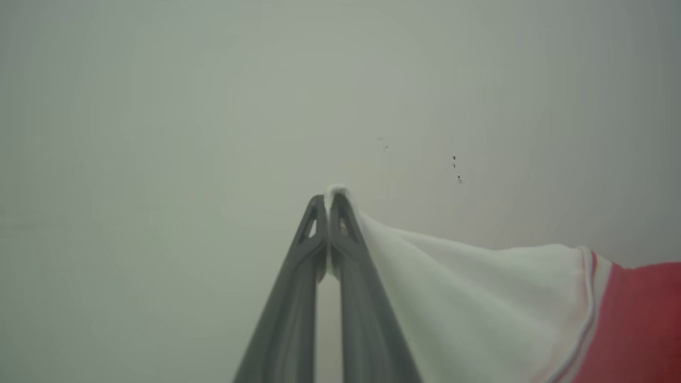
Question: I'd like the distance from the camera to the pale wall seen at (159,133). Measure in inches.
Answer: about 18.2 in

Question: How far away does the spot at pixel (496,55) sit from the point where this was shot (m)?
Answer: about 0.564 m

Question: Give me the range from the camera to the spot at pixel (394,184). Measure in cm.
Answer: about 52.1 cm

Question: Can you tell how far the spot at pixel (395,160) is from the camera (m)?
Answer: about 0.527 m

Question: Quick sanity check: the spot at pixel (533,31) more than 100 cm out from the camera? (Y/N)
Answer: N

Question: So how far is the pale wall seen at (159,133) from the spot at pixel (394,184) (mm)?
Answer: about 446 mm

